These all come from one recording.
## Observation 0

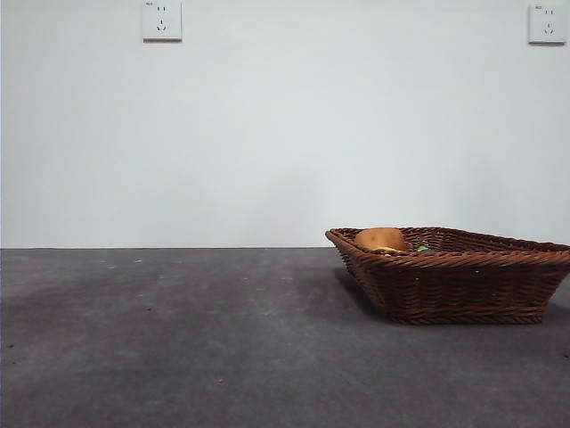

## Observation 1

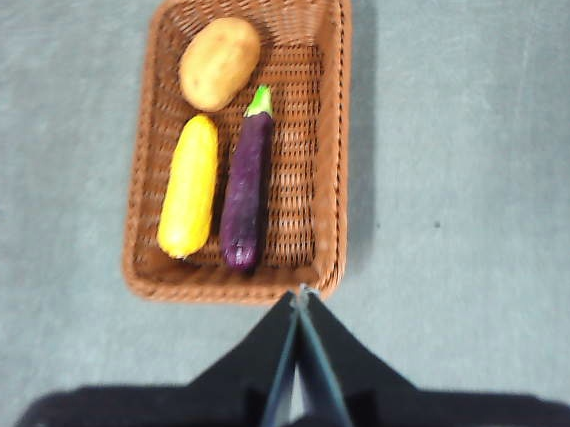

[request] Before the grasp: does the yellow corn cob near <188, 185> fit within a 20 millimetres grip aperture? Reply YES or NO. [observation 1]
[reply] NO
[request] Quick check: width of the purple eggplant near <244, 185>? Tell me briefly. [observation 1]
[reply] That'd be about 34 millimetres.
